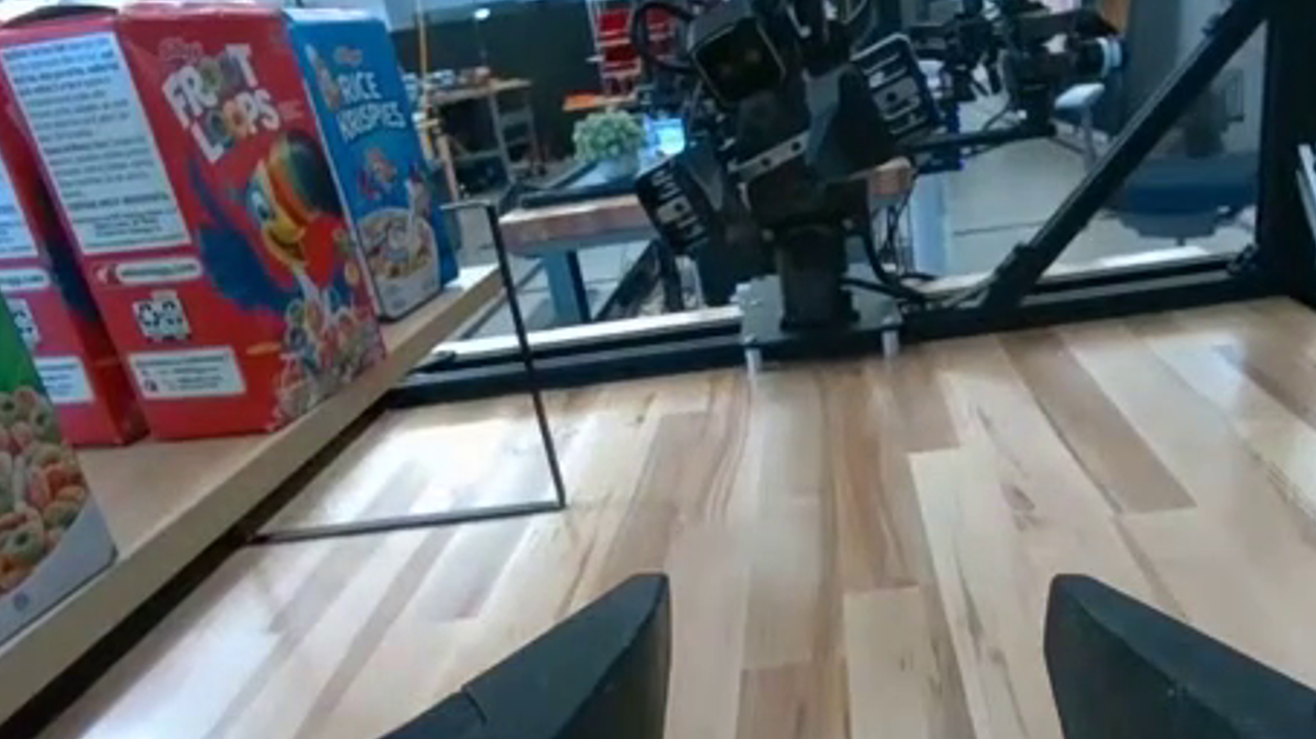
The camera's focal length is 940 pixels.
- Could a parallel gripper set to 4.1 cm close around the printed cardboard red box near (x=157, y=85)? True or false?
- false
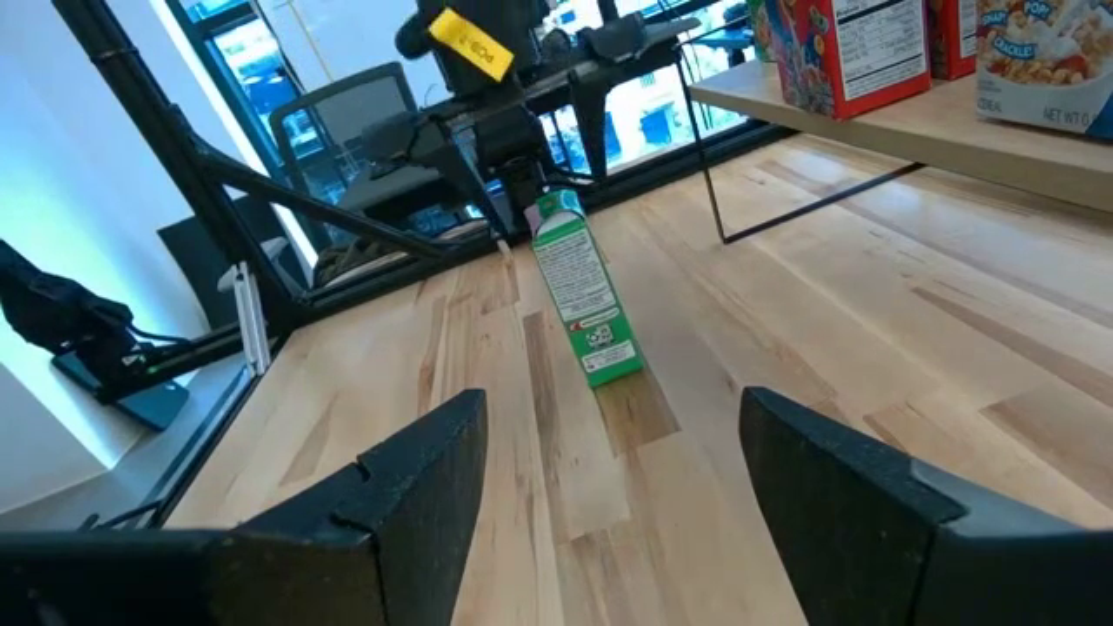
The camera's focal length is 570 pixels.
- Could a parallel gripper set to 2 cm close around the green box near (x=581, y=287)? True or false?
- false
